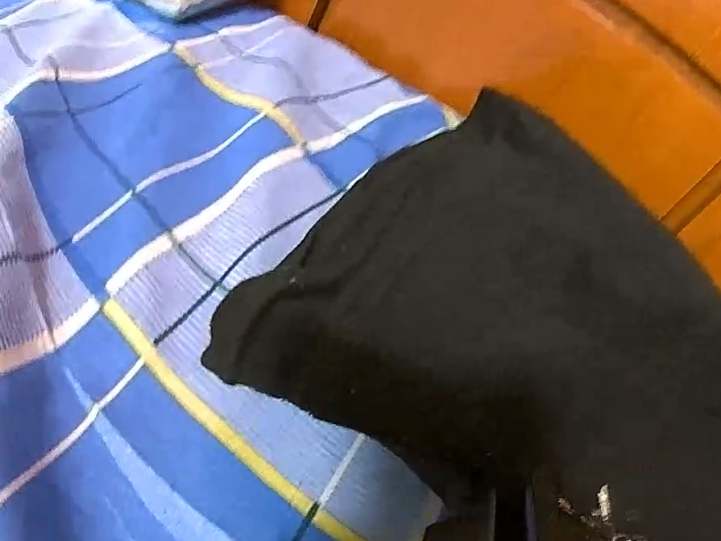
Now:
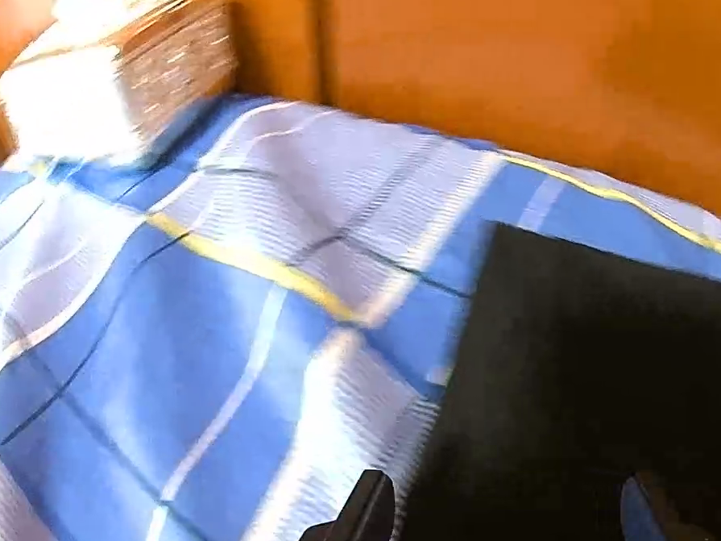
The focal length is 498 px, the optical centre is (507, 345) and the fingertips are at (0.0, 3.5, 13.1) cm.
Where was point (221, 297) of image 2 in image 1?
[211, 106]
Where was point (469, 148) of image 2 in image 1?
[403, 87]
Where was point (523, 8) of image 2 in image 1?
[473, 16]
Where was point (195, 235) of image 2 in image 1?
[203, 68]
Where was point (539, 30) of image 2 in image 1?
[477, 33]
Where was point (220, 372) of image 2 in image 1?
[200, 142]
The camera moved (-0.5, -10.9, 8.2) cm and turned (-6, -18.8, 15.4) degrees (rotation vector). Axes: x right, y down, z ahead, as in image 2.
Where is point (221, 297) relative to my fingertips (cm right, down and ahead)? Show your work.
Match in image 1: (211, 106)
Lens distortion: too large to triangulate
Depth ≈ 19.0 cm
Right of the camera ≈ -12.4 cm
Down from the camera ≈ -2.1 cm
From the fingertips = (right, down, depth) − fingertips = (-12.4, -2.1, 19.0) − (0.0, 3.5, 13.1) = (-12.4, -5.6, 5.9) cm
Between the fingers? no
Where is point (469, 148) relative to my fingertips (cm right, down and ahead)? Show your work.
Match in image 1: (403, 87)
Lens distortion: too large to triangulate
Depth ≈ 26.8 cm
Right of the camera ≈ -2.2 cm
Down from the camera ≈ -11.2 cm
From the fingertips = (right, down, depth) − fingertips = (-2.2, -11.2, 26.8) − (0.0, 3.5, 13.1) = (-2.2, -14.7, 13.7) cm
Between the fingers? no
